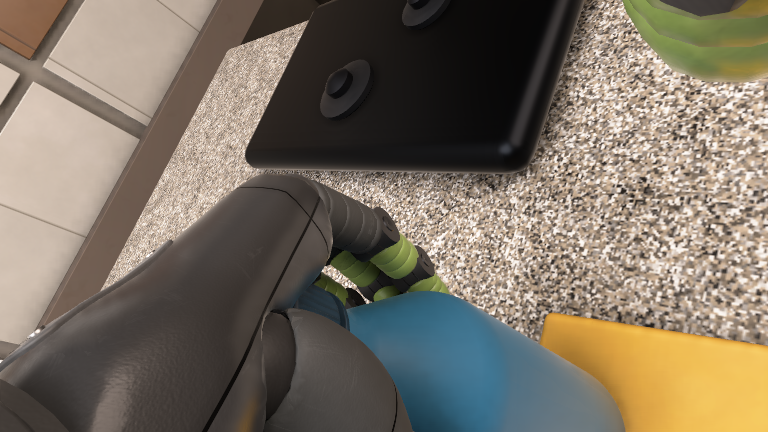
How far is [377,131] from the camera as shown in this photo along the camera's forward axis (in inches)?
17.34

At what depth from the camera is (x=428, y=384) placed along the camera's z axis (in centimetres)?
14.3

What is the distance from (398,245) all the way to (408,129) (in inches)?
9.62

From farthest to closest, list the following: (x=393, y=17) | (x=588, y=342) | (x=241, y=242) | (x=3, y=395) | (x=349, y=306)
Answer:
(x=393, y=17) > (x=588, y=342) > (x=349, y=306) > (x=241, y=242) > (x=3, y=395)

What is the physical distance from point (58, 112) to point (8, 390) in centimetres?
102.0

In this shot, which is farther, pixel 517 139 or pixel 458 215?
pixel 458 215

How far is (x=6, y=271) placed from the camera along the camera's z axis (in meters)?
0.864

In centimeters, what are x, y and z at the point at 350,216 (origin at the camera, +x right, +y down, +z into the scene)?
(-1.1, 0.0, 15.9)

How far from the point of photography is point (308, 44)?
24.52 inches

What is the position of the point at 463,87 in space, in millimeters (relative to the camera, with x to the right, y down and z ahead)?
(64, -103, 390)

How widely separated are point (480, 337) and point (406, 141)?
268 mm

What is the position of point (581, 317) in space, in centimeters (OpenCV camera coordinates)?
(11.3, 5.8, 27.8)

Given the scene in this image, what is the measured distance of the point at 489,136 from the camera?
0.348 meters

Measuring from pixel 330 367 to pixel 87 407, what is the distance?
43mm

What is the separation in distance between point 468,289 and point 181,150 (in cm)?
69.3

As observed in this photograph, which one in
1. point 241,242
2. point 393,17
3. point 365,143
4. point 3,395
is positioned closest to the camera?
point 3,395

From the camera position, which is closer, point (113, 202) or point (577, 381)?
point (577, 381)

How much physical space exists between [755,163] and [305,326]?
10.80 inches

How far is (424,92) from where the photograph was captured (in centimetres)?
42.0

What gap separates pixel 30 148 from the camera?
87.4cm

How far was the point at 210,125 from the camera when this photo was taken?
82.9 centimetres

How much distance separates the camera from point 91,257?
930 mm

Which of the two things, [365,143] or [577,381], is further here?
[365,143]
